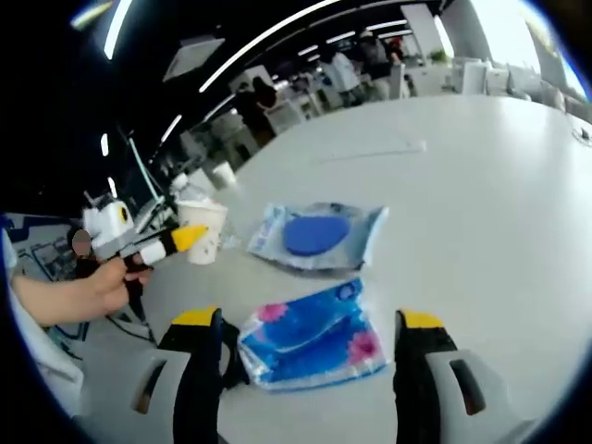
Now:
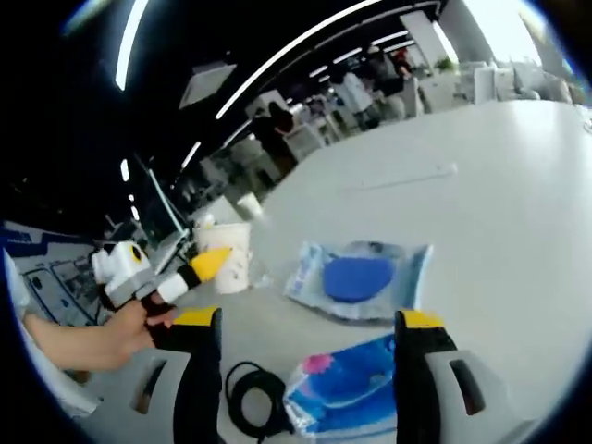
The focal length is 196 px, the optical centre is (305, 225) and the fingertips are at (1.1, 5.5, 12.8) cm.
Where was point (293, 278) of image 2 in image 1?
[256, 236]
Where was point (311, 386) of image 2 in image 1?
[265, 333]
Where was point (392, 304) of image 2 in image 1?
[344, 256]
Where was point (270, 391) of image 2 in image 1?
[230, 343]
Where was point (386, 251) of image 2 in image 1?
[344, 211]
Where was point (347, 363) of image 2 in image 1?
[300, 310]
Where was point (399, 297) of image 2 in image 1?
[351, 250]
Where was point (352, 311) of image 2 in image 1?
[307, 262]
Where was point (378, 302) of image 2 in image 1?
[332, 254]
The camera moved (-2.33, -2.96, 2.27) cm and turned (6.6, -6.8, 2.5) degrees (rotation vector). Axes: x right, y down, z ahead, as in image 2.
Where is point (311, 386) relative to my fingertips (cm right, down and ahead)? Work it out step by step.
Same point in image 1: (265, 333)
Lens distortion: too large to triangulate
Depth by eye: about 15.7 cm
Right of the camera: about 0.7 cm
Down from the camera: about 17.1 cm
From the fingertips = (right, down, depth) - fingertips = (0.7, 17.1, 15.7) - (1.1, 5.5, 12.8) = (-0.4, 11.6, 2.9) cm
Would closing now pinch that exact spot? no
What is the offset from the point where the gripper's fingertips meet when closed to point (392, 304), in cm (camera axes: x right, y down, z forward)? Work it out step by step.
Same point in image 1: (344, 256)
Lens distortion: too large to triangulate
Depth by eye: about 19.5 cm
Right of the camera: about 10.0 cm
Down from the camera: about 9.1 cm
From the fingertips = (right, down, depth) - fingertips = (10.0, 9.1, 19.5) - (1.1, 5.5, 12.8) = (8.9, 3.6, 6.7) cm
Would closing now pinch that exact spot? no
